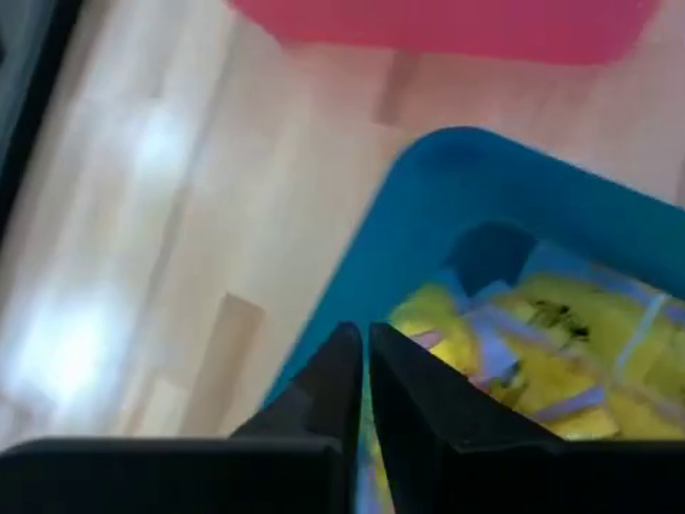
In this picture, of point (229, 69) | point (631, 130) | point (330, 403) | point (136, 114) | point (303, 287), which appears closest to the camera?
point (330, 403)

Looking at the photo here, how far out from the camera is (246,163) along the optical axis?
0.757ft

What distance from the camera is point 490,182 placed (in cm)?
14.3

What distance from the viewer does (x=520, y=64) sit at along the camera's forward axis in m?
0.186

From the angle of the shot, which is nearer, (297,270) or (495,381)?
(495,381)

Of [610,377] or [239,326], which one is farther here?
[239,326]

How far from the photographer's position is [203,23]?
25.5 cm

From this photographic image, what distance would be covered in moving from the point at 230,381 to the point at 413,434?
165 millimetres

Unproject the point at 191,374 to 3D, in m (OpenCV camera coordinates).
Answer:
(-0.075, 0.059, 0.227)

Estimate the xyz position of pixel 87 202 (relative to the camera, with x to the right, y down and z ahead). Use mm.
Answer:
(-155, -33, 272)

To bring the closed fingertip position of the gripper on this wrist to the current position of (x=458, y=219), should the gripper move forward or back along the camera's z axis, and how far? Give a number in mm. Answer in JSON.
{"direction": "forward", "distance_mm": 61}

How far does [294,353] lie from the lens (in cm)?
13.5

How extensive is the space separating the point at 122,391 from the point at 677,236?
0.821 feet

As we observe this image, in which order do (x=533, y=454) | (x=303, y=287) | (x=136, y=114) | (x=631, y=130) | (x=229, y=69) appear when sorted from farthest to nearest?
(x=136, y=114) > (x=229, y=69) > (x=303, y=287) > (x=631, y=130) > (x=533, y=454)

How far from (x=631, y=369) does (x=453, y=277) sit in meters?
0.063

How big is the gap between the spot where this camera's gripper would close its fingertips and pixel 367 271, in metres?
0.033

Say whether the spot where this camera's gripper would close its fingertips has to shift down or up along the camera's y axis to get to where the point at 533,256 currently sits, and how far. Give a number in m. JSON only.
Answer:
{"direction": "up", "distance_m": 0.020}

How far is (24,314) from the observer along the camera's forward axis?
282 millimetres

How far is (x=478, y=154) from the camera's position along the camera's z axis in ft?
0.414

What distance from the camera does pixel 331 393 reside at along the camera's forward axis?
7.0cm

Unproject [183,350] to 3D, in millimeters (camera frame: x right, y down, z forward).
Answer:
(-81, 48, 231)

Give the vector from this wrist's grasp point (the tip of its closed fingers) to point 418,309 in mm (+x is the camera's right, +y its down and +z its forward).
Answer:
(23, -1, 62)

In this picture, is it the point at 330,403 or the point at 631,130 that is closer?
the point at 330,403

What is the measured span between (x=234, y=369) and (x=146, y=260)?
0.082 meters

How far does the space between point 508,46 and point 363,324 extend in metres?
0.127

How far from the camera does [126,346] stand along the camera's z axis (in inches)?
9.69

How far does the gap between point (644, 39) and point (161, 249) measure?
0.232m
